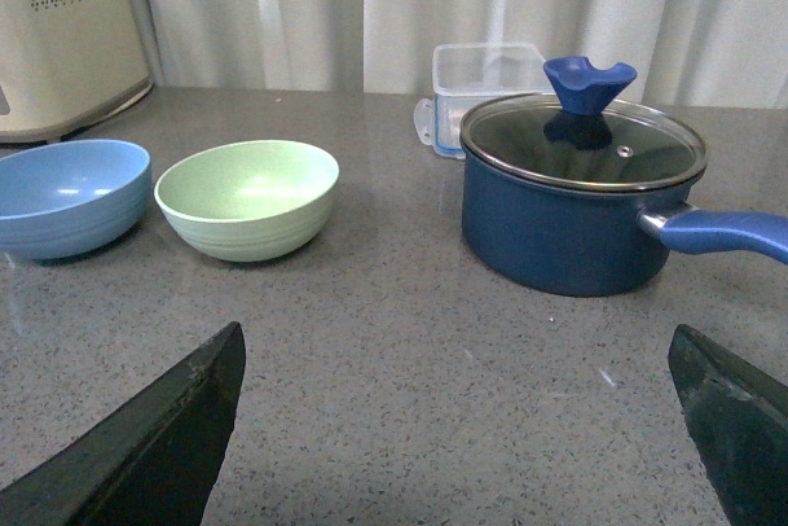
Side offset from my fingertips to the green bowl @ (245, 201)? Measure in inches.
5.7 in left.
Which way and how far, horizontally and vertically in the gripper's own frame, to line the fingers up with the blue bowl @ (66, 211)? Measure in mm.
238 mm left, 98 mm down.
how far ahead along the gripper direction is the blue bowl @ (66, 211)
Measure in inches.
8.9 in.
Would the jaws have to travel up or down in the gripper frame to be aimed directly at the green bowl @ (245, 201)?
Down.
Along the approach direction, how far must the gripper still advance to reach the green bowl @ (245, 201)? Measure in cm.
31.3 cm.
